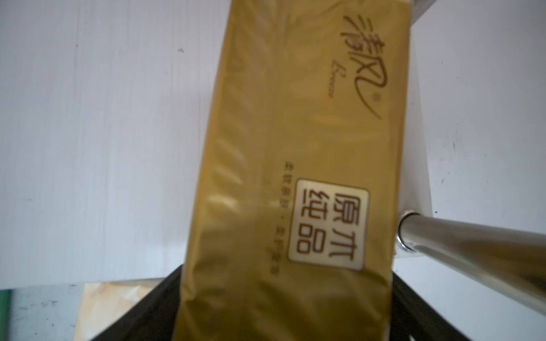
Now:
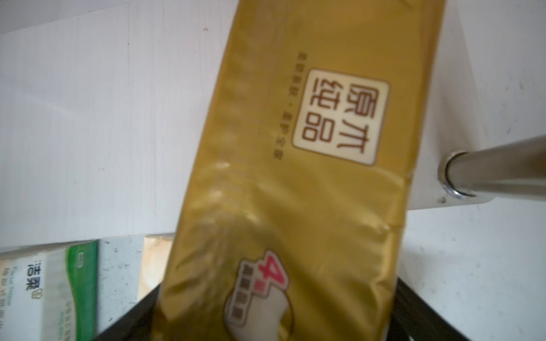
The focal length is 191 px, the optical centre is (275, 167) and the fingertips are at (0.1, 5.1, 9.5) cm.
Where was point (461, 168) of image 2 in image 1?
[411, 228]
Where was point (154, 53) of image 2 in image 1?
[112, 64]
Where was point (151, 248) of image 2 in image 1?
[95, 295]
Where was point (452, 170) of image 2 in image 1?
[404, 227]
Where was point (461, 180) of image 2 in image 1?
[409, 238]
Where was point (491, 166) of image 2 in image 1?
[433, 236]
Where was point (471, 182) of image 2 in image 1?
[416, 243]
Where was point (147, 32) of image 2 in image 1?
[104, 36]
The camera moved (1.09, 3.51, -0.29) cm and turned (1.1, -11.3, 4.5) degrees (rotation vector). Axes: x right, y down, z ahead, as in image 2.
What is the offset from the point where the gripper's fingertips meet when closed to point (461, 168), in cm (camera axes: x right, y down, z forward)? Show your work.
In image 1: (411, 228)
Lens distortion: small, but non-square pixels can throw off triangulation
Depth ≈ 11.9 cm
Right of the camera = (x - centre x) · depth / focal length = (461 - 275) · 11.9 / 191 = 11.6 cm
Down from the camera = (y - centre y) · depth / focal length = (168 - 167) · 11.9 / 191 = 0.1 cm
Offset = (right, down, depth) - fingertips = (11.6, 0.1, 11.9) - (0.1, 5.1, 9.5) = (11.5, -5.0, 2.4) cm
Between the fingers? no
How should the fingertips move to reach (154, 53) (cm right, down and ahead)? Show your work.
In image 1: (112, 64)
Lens distortion: small
Corrected for the turn = (112, 64) rotated by (-1.1, 11.3, -4.5) degrees = (163, 92)
Disparity in y = 92 - 53 = 39 px
Pixels from centre = 92 - 167 = -75 px
Depth = (focal length · move down - pixels from centre · move ahead) / disparity = (191 · 3.51 - (-75) · (-0.29)) / 39 = (670.41 - 21.75) / 39 = 648.66 / 39 = 16.6 cm
Right of the camera ≈ -10.6 cm
Down from the camera ≈ -9.3 cm
Offset = (right, down, depth) - fingertips = (-10.6, -9.3, 16.6) - (0.1, 5.1, 9.5) = (-10.7, -14.4, 7.1) cm
Between the fingers? no
